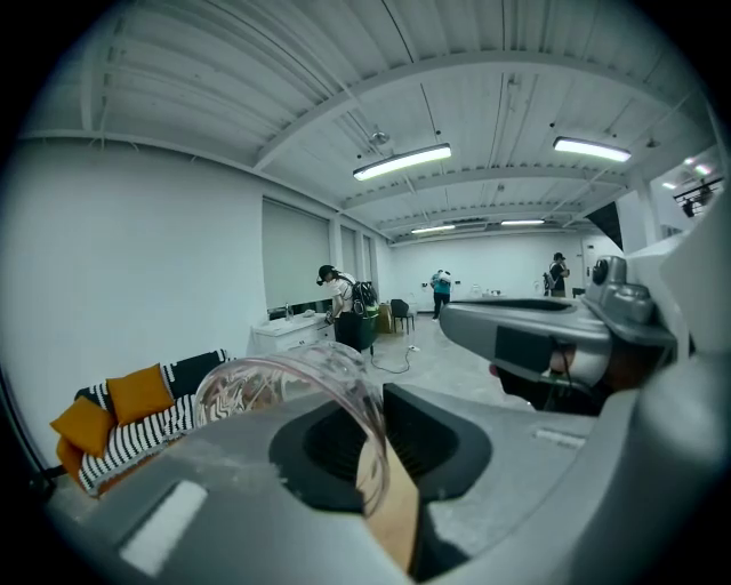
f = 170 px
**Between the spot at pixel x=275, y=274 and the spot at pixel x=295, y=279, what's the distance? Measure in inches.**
The actual distance between the spot at pixel x=275, y=274 and the spot at pixel x=295, y=279 is close to 13.8 inches.

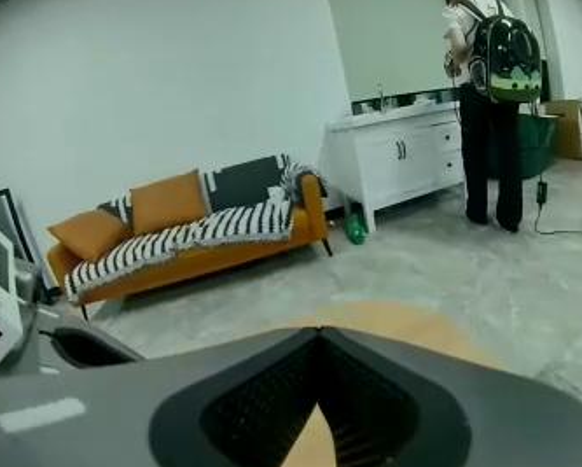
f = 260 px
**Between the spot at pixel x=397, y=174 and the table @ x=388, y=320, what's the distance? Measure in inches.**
The actual distance between the spot at pixel x=397, y=174 and the table @ x=388, y=320 is close to 57.2 inches.

